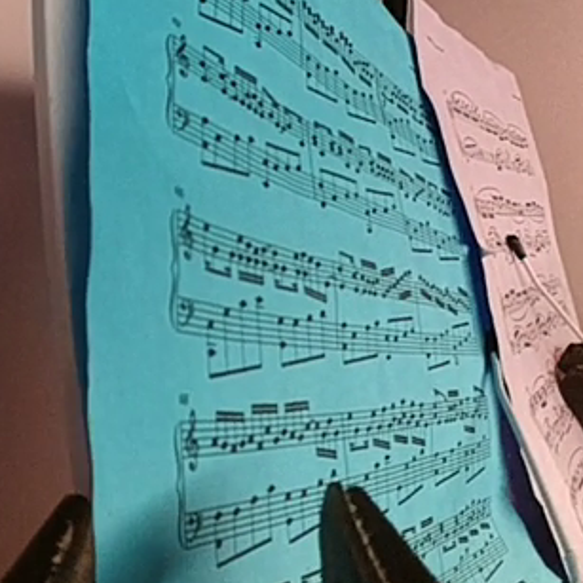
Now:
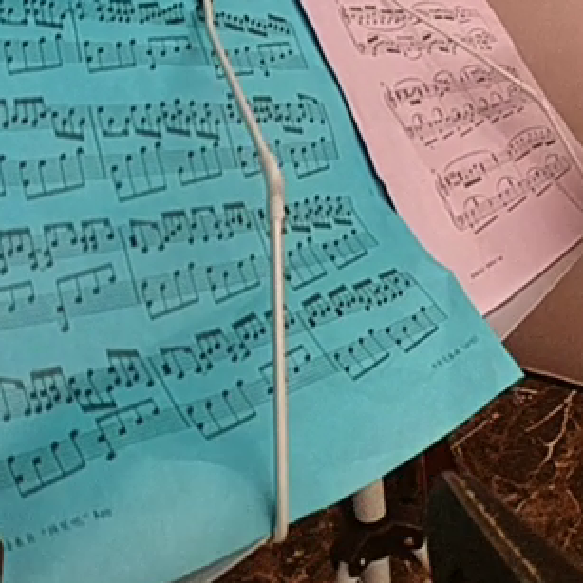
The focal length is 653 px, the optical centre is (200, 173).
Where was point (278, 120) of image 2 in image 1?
[461, 418]
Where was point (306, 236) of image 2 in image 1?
[465, 546]
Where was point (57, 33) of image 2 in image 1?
[322, 308]
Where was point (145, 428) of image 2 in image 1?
out of view
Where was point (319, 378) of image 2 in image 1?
out of view
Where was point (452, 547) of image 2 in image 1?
on the gripper
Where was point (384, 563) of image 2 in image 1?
out of view
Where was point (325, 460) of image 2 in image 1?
out of view
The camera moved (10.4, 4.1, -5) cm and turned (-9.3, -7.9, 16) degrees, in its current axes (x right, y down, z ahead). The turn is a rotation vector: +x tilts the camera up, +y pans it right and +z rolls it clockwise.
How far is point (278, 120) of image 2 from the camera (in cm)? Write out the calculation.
Same point in image 1: (461, 418)
Lens distortion: too large to triangulate
Depth: about 24.6 cm
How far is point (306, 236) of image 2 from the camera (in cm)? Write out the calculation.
Same point in image 1: (465, 546)
Lens distortion: too large to triangulate
Depth: about 23.3 cm
